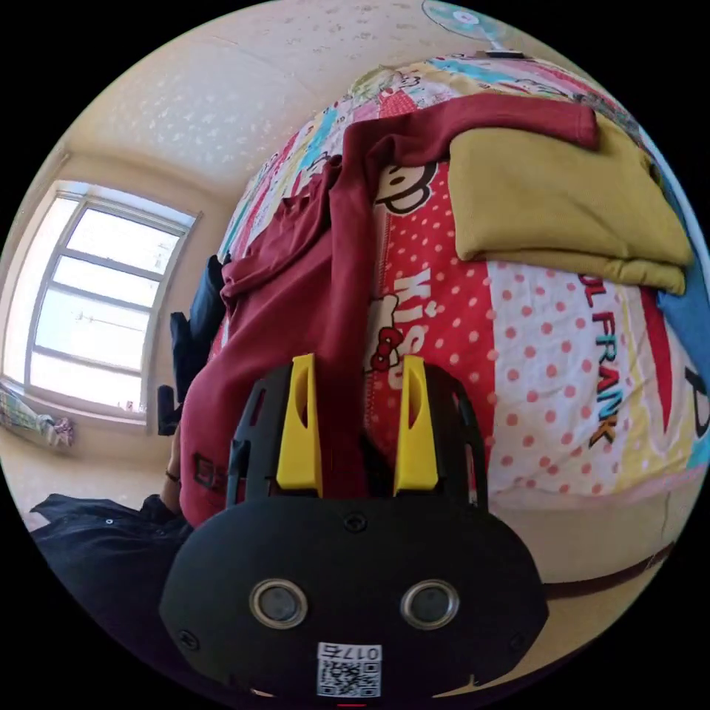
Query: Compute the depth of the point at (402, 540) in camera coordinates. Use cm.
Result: 4.0 cm
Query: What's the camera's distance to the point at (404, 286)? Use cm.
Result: 19.2 cm
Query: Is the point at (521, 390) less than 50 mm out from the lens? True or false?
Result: false
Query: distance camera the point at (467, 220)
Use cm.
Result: 14.0 cm
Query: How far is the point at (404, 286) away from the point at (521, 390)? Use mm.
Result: 139 mm
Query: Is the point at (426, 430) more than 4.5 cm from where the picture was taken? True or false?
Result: true
